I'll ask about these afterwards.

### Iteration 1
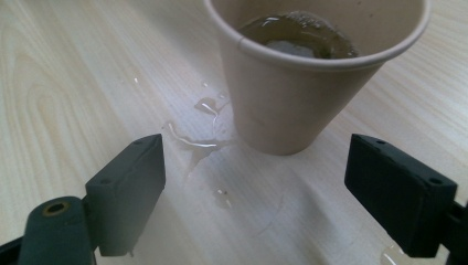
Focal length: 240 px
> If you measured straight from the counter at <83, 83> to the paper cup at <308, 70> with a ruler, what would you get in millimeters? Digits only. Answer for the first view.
164
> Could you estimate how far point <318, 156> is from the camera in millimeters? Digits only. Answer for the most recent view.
139

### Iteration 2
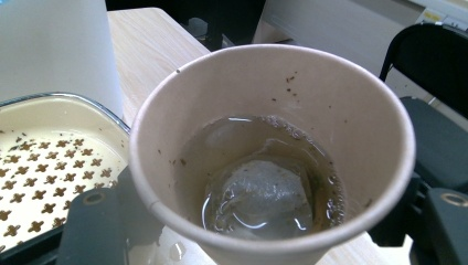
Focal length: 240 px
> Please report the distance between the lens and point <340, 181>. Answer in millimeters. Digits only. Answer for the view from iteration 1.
131
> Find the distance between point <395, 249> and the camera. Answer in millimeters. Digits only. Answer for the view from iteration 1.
115

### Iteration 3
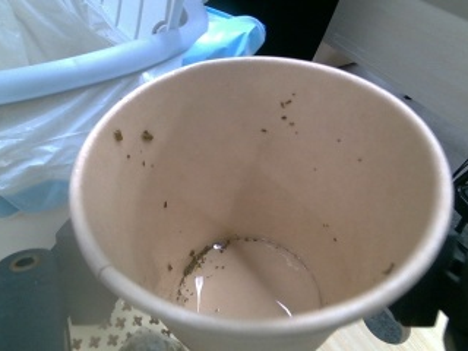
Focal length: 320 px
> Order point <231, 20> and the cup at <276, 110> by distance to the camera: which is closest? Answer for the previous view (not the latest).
cup at <276, 110>
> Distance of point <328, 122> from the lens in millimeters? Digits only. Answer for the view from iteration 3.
102

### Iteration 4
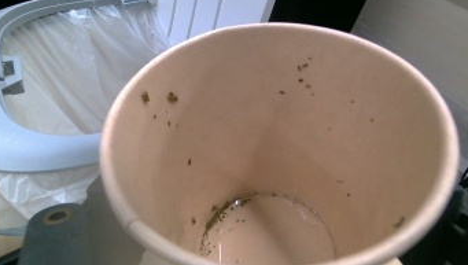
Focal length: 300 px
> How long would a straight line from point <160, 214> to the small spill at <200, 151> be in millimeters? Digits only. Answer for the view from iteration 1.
40
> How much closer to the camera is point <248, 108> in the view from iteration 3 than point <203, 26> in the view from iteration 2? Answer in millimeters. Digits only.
1664
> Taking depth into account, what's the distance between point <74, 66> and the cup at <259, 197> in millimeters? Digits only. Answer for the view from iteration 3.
105
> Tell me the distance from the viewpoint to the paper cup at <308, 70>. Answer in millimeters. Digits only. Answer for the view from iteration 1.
67
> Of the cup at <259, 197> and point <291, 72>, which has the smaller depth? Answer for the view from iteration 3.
point <291, 72>
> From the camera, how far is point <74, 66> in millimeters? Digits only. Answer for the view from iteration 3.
139
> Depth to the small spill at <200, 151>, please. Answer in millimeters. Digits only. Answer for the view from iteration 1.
141
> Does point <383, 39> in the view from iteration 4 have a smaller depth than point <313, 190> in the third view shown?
No
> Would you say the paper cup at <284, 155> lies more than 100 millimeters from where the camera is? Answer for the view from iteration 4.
Yes
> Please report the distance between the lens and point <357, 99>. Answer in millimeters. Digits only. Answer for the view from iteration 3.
92
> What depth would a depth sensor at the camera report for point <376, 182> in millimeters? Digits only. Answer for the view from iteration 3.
92
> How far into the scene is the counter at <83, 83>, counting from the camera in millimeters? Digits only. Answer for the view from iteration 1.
169
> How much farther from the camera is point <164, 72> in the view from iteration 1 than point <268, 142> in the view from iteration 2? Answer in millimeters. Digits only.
26
